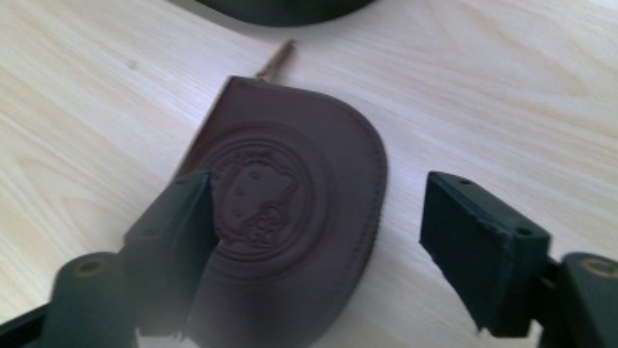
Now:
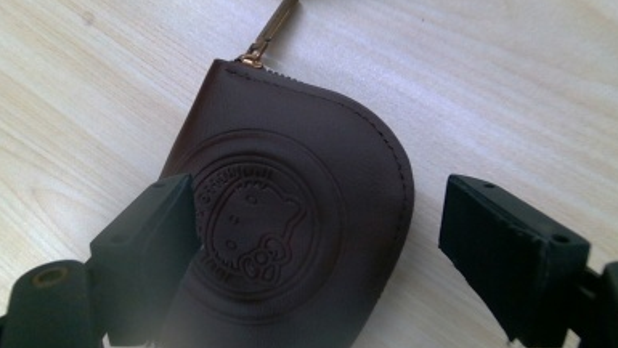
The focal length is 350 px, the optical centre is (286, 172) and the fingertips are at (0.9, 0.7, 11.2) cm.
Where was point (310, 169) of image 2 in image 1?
[303, 149]
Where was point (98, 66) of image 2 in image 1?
[135, 98]
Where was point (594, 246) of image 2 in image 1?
[554, 238]
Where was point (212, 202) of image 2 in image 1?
[221, 179]
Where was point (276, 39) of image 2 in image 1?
[277, 71]
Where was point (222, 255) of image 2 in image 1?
[228, 223]
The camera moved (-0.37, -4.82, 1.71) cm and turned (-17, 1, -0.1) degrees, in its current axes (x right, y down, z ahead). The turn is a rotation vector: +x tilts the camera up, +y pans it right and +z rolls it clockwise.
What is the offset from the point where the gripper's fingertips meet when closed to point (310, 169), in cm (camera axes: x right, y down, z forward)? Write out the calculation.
Match in image 1: (303, 149)
Lens distortion: small
Corrected for the turn = (303, 149) rotated by (17, -1, 0.1) degrees = (298, 39)
Parallax in y = 39 - 169 = -130 px
Pixels from centre = 39 - 172 = -133 px
Depth = (focal length · move down - pixels from centre · move ahead) / parallax = (350 · (-4.82) - (-133) · 1.71) / (-130) = (-1687 - (-227.43)) / (-130) = -1459.57 / (-130) = 11.2 cm
Right of the camera = (x - centre x) · depth / focal length = (310 - 286) · 11.2 / 350 = 0.8 cm
Down from the camera = (y - centre y) · depth / focal length = (169 - 172) · 11.2 / 350 = -0.1 cm
From the fingertips = (right, down, depth) - fingertips = (0.8, -0.1, 11.2) - (0.9, 0.7, 11.2) = (-0.1, -0.8, 0.0) cm
Would closing now pinch that exact spot? yes
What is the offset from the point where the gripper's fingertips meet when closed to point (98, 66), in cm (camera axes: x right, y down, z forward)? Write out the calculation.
Match in image 1: (135, 98)
Lens distortion: small
Corrected for the turn = (135, 98) rotated by (17, -1, 0.1) degrees = (109, -23)
Parallax in y = -23 - 66 = -89 px
Pixels from centre = -23 - 172 = -195 px
Depth = (focal length · move down - pixels from centre · move ahead) / parallax = (350 · (-4.82) - (-195) · 1.71) / (-89) = (-1687 - (-333.45)) / (-89) = -1353.55 / (-89) = 15.2 cm
Right of the camera = (x - centre x) · depth / focal length = (98 - 286) · 15.2 / 350 = -8.2 cm
Down from the camera = (y - centre y) · depth / focal length = (66 - 172) · 15.2 / 350 = -4.6 cm
From the fingertips = (right, down, depth) - fingertips = (-8.2, -4.6, 15.2) - (0.9, 0.7, 11.2) = (-9.1, -5.3, 4.0) cm
Would closing now pinch that exact spot? no
